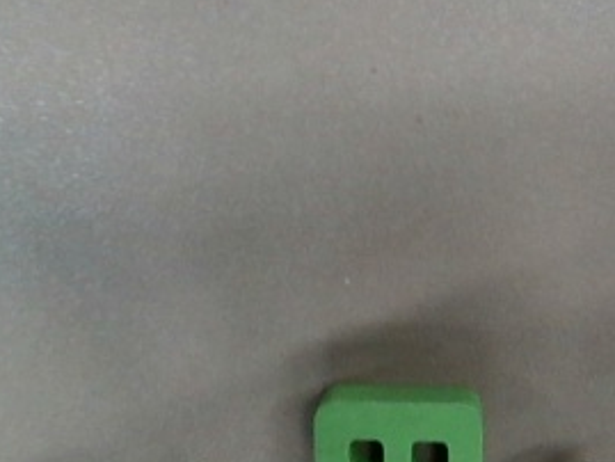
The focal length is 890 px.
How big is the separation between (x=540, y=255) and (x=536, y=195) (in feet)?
0.037

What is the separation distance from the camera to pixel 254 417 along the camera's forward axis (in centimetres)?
17.8

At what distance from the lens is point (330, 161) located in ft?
0.535

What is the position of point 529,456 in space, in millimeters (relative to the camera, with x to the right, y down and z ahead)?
(43, 43, 168)

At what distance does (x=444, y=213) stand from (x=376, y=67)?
29mm

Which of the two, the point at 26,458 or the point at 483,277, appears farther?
the point at 26,458

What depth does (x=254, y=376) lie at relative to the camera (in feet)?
0.577

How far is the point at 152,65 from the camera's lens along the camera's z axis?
0.544 feet

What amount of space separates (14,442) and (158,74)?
0.263ft

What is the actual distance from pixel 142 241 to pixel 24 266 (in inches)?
0.95

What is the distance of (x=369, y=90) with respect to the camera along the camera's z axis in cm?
15.9

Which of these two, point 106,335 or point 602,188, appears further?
point 106,335

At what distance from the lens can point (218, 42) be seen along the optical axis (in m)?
0.162

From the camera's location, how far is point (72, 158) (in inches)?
6.82

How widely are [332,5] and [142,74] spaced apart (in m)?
0.037

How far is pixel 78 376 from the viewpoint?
183mm

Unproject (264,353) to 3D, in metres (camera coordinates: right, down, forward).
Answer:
(-0.008, 0.023, 0.175)

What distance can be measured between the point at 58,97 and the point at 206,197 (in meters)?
0.033

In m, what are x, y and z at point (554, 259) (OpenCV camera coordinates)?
(0.045, 0.005, 0.158)

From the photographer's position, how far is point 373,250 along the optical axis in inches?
6.51
